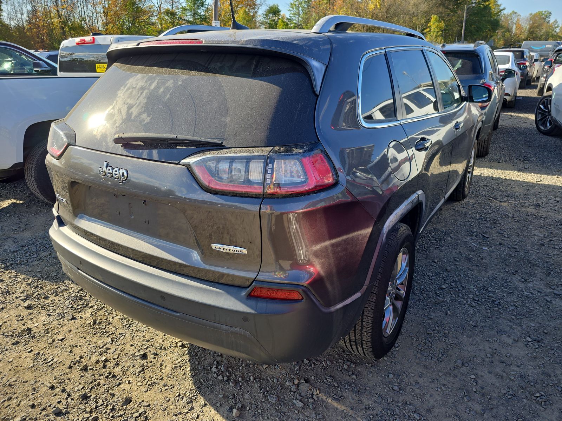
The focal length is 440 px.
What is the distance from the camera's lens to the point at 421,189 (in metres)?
2.82

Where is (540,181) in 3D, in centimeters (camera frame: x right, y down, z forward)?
(361, -40, 613)

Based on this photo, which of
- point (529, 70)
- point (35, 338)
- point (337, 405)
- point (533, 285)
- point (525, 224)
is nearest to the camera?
point (337, 405)

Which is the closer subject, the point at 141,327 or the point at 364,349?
the point at 364,349

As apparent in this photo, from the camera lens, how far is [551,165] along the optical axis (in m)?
6.96

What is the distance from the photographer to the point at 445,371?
2574mm

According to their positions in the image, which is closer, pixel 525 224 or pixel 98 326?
pixel 98 326

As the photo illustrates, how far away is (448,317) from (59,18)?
41.7 metres

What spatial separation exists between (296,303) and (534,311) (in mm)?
2231

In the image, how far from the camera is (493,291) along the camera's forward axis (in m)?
3.38

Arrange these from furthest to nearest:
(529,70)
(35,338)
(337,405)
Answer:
(529,70) → (35,338) → (337,405)

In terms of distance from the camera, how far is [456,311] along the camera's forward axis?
315 cm

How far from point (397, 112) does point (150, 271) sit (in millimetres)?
1639

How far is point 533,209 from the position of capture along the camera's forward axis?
508 centimetres

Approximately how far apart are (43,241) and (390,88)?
3475mm

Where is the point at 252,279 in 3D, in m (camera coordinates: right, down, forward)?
(-0.12, 0.28, 1.80)

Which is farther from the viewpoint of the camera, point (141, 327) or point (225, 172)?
point (141, 327)

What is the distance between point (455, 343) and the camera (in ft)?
9.20

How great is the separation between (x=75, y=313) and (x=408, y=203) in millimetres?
2392

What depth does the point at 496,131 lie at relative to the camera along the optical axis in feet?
31.2

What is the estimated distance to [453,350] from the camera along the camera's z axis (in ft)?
9.01

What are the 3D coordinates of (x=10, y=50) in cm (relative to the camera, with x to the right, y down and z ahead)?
(-377, -223, 613)

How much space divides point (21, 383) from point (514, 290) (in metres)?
3.41
